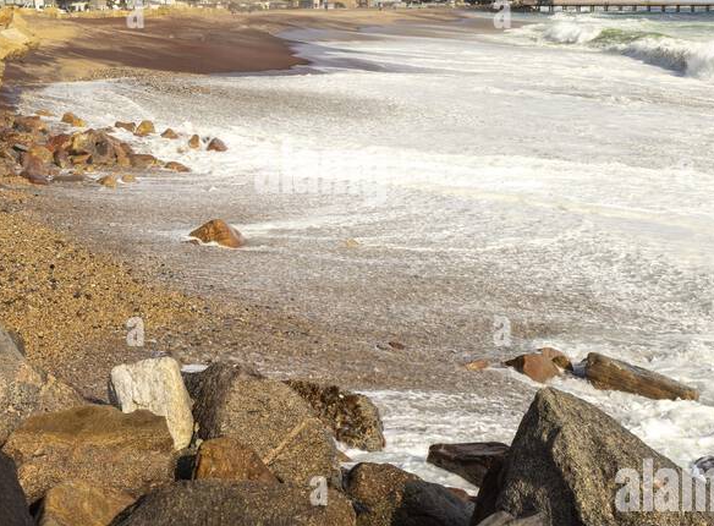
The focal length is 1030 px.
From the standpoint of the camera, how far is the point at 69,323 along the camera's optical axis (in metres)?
9.56

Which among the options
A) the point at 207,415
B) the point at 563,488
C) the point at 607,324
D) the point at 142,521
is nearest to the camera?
the point at 142,521

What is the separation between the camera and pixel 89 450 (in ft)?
19.3

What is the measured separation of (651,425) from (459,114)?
21.3 meters

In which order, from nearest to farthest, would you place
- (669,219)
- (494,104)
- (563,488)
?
1. (563,488)
2. (669,219)
3. (494,104)

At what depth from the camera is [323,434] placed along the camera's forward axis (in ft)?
21.7

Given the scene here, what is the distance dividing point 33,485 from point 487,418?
364 cm

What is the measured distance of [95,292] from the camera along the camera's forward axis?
10.6 meters

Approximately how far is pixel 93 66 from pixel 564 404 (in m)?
33.7

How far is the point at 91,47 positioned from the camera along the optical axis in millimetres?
42960

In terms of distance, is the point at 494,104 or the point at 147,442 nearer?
the point at 147,442

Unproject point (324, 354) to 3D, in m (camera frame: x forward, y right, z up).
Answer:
(9.23, -0.29, -0.81)

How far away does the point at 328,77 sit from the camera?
40.0m

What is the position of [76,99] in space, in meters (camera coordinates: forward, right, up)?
(28.99, -7.99, 4.65)

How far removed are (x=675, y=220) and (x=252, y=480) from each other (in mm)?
10737

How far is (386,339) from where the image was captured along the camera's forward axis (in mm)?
9699

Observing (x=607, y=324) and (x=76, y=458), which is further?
(x=607, y=324)

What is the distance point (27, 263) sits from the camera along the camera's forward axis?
11396mm

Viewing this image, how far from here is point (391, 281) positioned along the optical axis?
11572mm

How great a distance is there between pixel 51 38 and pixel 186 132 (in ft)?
73.1

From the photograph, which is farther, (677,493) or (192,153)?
(192,153)

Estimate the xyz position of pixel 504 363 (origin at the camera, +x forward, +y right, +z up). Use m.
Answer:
(9.15, 1.29, -0.88)

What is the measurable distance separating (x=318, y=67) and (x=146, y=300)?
35.7m
